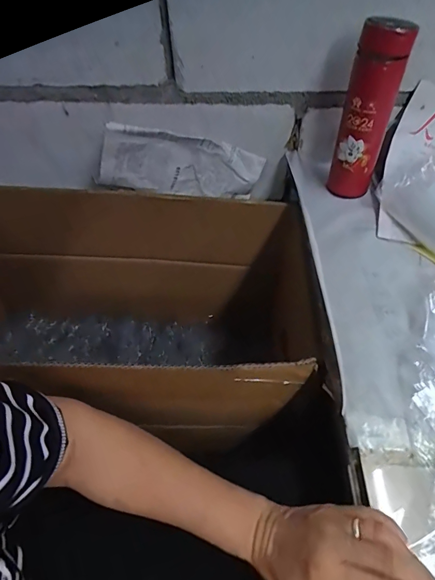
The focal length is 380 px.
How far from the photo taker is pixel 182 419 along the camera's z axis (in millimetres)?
516

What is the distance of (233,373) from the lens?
0.435 m

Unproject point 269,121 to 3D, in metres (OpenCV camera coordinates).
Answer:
(0.090, -0.291, 0.659)

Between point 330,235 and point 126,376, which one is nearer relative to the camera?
point 126,376

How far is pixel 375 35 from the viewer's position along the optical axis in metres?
0.469

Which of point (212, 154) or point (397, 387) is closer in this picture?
point (397, 387)

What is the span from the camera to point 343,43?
56.4 cm

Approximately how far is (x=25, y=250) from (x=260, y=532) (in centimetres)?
66.6

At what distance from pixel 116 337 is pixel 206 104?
1.661ft

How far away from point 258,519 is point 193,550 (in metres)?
0.474

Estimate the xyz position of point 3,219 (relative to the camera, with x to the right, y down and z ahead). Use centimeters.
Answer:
(-37.9, -12.4, 67.6)

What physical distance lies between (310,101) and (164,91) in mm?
252

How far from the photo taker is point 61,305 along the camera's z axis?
0.833 meters

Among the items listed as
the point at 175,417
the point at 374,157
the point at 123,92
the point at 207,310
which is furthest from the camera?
the point at 207,310

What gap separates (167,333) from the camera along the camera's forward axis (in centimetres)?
87.8

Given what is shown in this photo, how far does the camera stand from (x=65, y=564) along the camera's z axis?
0.662 metres

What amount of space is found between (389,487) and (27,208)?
664mm

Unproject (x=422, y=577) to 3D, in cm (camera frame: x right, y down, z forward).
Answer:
(14.6, 20.5, 27.2)

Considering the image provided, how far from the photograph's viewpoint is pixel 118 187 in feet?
2.179

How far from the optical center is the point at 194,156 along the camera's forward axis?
2.256ft

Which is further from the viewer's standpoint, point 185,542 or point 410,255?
point 185,542

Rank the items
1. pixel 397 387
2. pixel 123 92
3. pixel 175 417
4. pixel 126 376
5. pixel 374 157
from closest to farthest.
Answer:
pixel 397 387 → pixel 126 376 → pixel 175 417 → pixel 374 157 → pixel 123 92

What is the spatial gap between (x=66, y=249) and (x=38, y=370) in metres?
0.413
